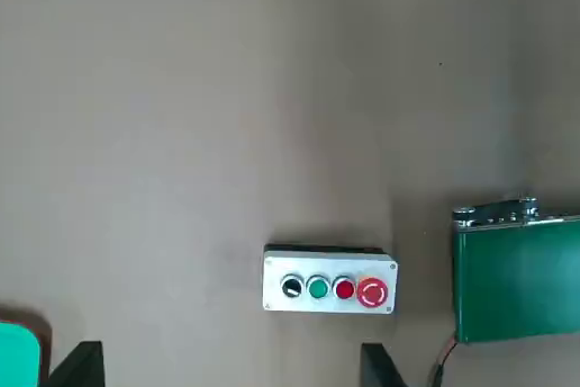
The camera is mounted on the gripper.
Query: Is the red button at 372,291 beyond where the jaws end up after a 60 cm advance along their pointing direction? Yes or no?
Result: No.
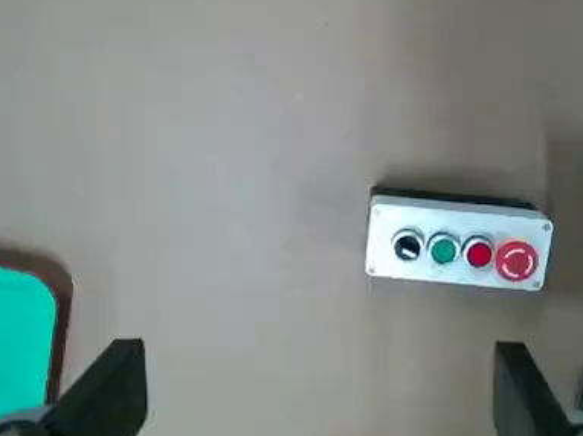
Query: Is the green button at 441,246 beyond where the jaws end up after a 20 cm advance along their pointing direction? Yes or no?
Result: Yes.
